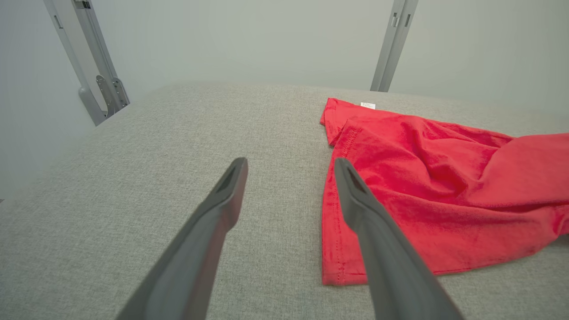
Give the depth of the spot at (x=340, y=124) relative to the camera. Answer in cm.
The camera is 30.8 cm from the spot at (x=340, y=124).
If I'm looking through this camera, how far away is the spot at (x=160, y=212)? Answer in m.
About 0.200 m from the camera.
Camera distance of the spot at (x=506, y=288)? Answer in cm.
Around 16.0 cm.
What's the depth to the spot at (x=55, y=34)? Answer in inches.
Its depth is about 21.4 in.
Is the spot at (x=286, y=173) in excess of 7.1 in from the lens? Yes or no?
Yes.
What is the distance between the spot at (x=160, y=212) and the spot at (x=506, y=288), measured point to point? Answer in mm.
That's roughly 299 mm.
